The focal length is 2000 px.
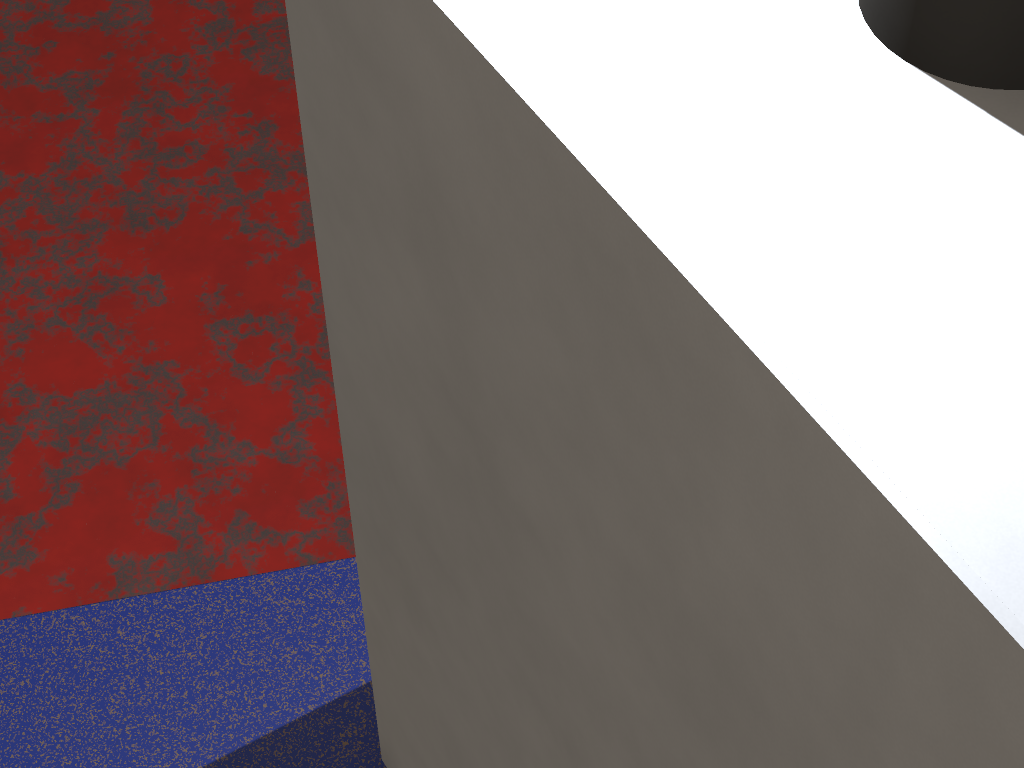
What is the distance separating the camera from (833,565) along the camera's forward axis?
0.490 metres

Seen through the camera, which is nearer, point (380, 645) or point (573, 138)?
point (573, 138)

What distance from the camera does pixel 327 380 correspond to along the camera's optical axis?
210.5 centimetres

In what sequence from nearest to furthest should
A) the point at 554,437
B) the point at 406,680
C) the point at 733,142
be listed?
the point at 733,142 < the point at 554,437 < the point at 406,680

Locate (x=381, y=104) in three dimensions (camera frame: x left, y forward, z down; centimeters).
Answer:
(4.2, 64.2, -9.0)

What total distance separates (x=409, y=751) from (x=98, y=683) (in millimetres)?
208

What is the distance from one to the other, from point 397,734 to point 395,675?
6.5 centimetres

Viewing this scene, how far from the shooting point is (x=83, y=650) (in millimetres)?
1130

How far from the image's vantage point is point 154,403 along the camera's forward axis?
6.851ft

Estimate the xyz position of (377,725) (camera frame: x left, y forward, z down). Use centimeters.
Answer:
(7.1, 105.5, 18.0)

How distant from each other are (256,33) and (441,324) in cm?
185.9

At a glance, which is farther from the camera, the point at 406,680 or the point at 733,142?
the point at 406,680

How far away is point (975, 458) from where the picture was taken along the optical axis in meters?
0.458

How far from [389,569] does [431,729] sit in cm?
10.1

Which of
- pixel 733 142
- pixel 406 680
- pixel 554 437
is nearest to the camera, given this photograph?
pixel 733 142

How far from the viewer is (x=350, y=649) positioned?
112.8 cm

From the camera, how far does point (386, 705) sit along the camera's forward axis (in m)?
1.014

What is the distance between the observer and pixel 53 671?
44.16 inches

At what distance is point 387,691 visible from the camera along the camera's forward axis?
0.999m

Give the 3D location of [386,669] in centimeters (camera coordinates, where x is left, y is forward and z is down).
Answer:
(6.2, 98.0, 14.0)

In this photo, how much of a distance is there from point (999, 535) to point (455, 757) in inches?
20.52

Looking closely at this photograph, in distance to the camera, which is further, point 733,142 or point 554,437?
point 554,437

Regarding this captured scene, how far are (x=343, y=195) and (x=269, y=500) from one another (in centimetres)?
131.2
